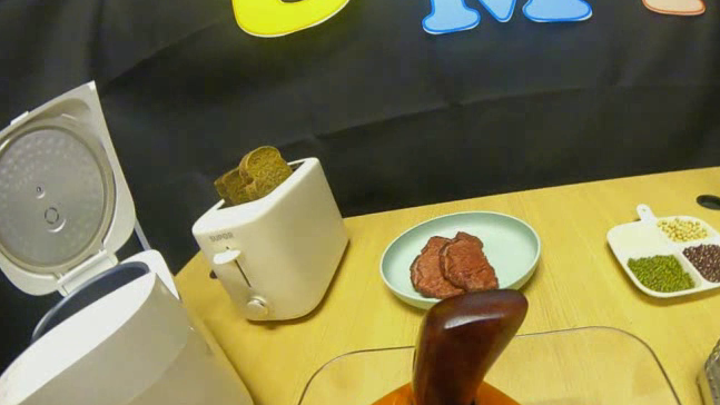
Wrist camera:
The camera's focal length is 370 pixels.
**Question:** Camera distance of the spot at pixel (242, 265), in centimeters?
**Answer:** It's 39.9 centimeters away.

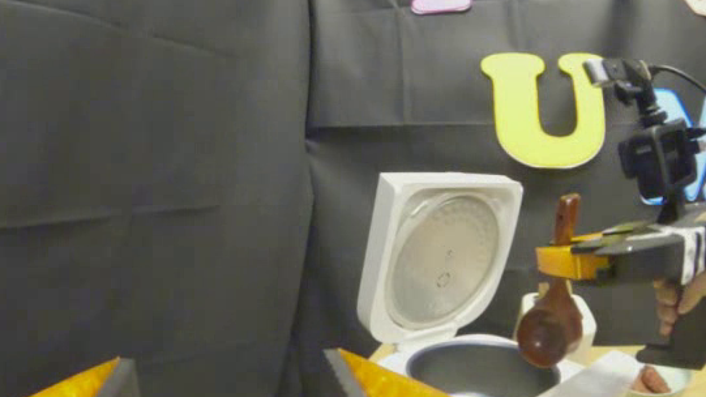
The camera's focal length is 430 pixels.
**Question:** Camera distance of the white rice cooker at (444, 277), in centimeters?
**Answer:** It's 62.3 centimeters away.

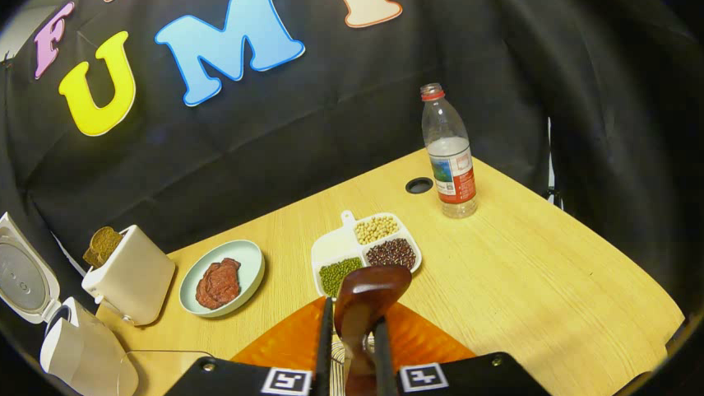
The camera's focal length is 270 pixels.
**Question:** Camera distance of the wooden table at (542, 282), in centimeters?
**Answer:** It's 22.8 centimeters away.

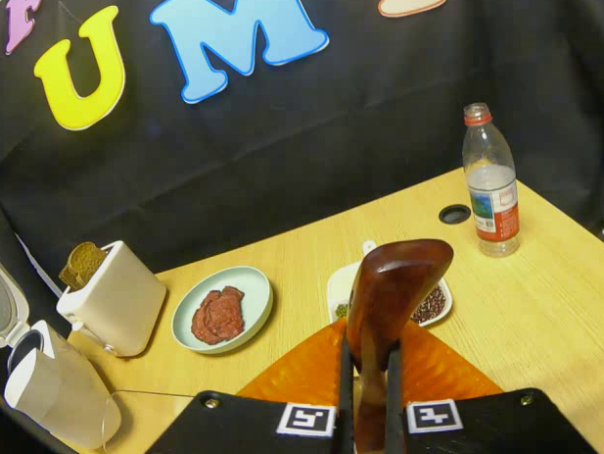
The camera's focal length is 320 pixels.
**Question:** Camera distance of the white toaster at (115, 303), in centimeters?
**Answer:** It's 48.4 centimeters away.

